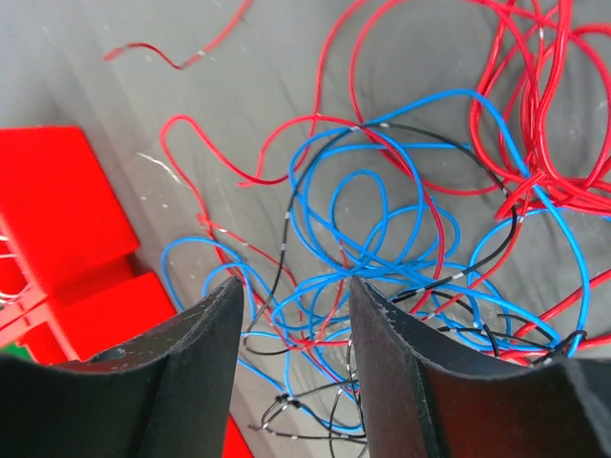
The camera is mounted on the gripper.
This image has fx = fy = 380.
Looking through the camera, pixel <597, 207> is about 5.5 inches away.
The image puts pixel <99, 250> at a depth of 10.1 inches.
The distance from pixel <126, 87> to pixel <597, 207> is 10.4 inches.
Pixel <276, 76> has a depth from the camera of 7.5 inches.
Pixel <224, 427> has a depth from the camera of 4.4 inches.
